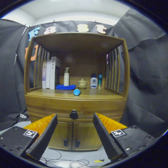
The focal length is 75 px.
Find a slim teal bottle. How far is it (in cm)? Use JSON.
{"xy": [99, 81], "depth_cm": 65.3}
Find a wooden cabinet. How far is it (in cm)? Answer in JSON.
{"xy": [76, 109], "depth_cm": 34.1}
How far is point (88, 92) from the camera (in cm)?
48.8
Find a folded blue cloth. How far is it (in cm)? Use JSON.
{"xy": [65, 87], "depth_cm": 56.2}
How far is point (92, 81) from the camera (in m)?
0.641
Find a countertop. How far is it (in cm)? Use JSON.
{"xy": [87, 93], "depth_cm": 45.5}
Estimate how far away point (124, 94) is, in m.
0.342
